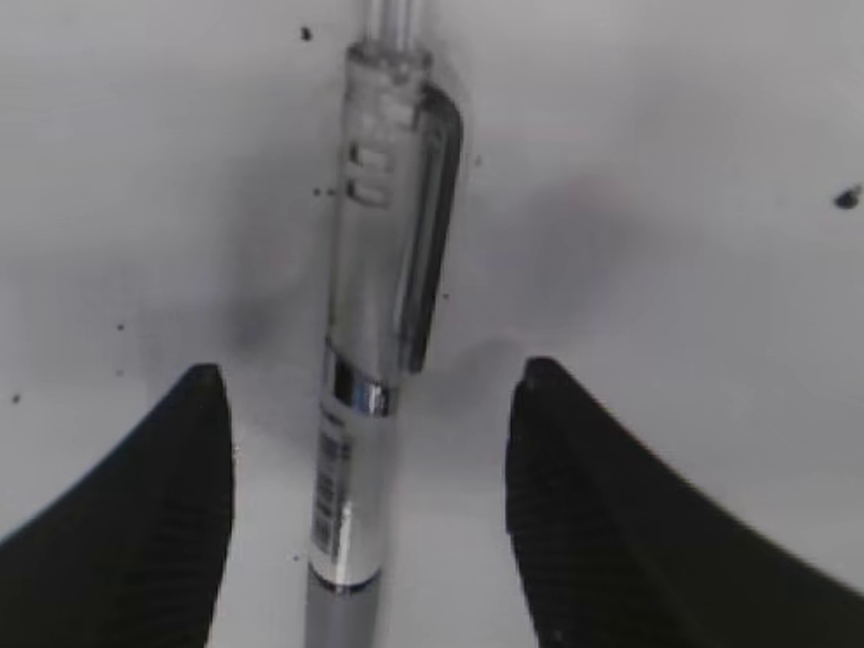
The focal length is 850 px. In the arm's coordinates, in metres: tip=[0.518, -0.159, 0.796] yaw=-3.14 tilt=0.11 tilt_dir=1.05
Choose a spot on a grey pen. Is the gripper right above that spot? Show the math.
Grey pen: pixel (401, 128)
Spot straight below the gripper: (364, 386)
Offset right in the picture: about 0.004 m
Offset up in the picture: about 0.038 m
Picture right, in the arm's axes = (cos(yaw), sin(yaw)) = (cos(-3.14), sin(-3.14)) = (-1.000, -0.002)
Picture up, in the arm's axes = (-sin(yaw), cos(yaw)) = (0.002, -1.000)
Move = offset right * picture right + offset up * picture up = 0.004 * (-1.000, -0.002) + 0.038 * (0.002, -1.000) = (-0.004, -0.038) m
Target = tip + move = (0.518, -0.159) + (-0.004, -0.038) = (0.514, -0.197) m
Distance to move = sqrt((-0.004)^2 + (-0.038)^2) = 0.038 m
Lined up (within 0.02 m)? 0.038 >= 0.02, so no
